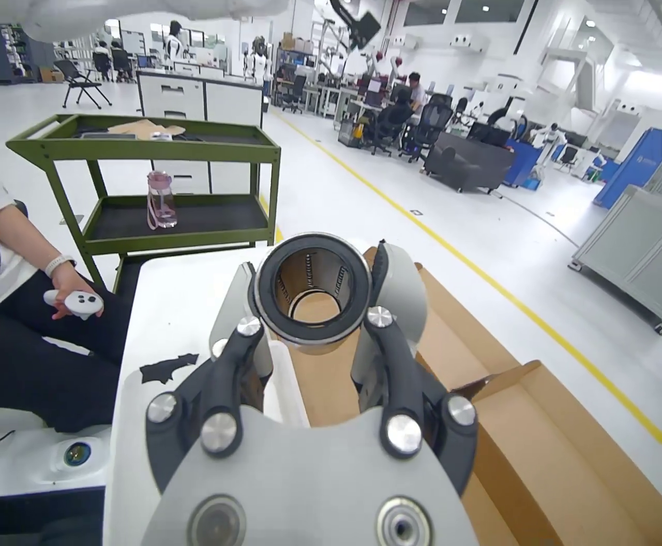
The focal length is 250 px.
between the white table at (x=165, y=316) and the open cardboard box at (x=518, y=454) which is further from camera The white table.
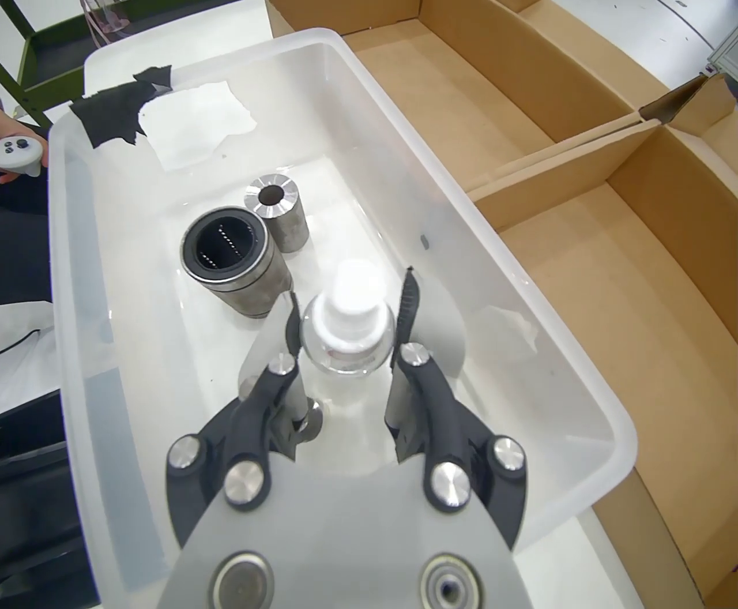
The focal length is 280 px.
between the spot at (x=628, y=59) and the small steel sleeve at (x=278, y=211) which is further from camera The spot at (x=628, y=59).
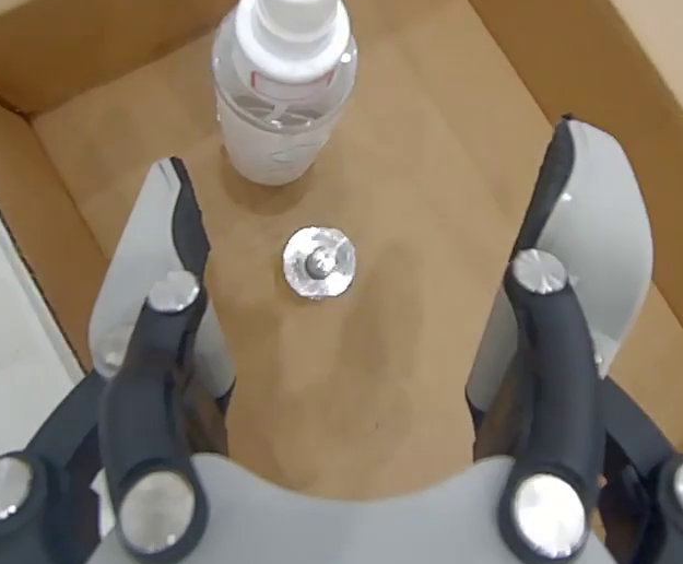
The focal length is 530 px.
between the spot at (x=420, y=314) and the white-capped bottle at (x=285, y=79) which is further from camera The spot at (x=420, y=314).
